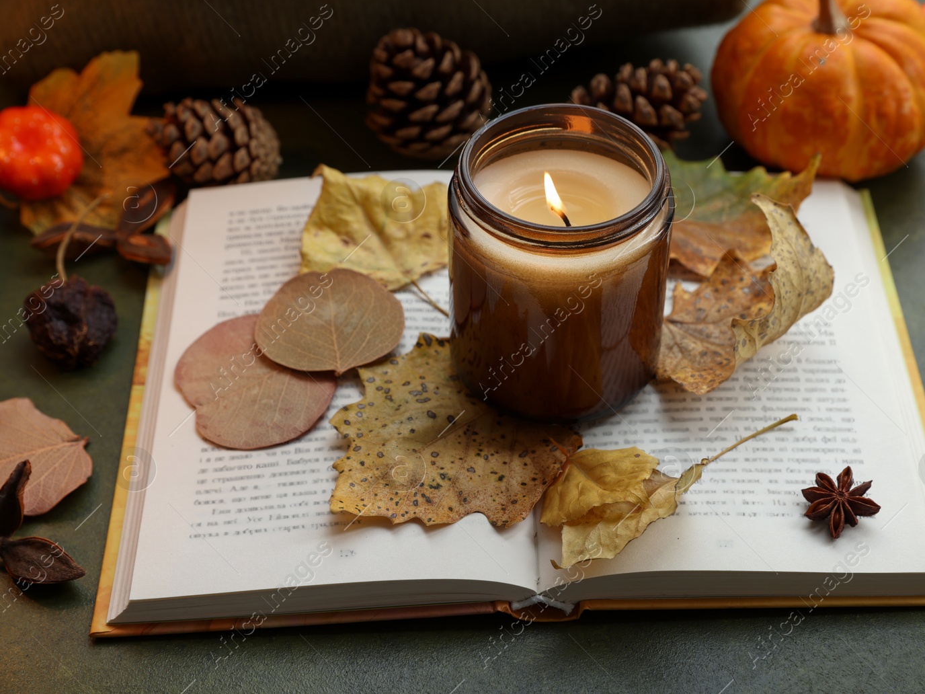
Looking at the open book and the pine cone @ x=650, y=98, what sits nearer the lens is the open book.
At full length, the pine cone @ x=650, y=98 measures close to 5.2 centimetres.
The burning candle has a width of 6.9 centimetres.
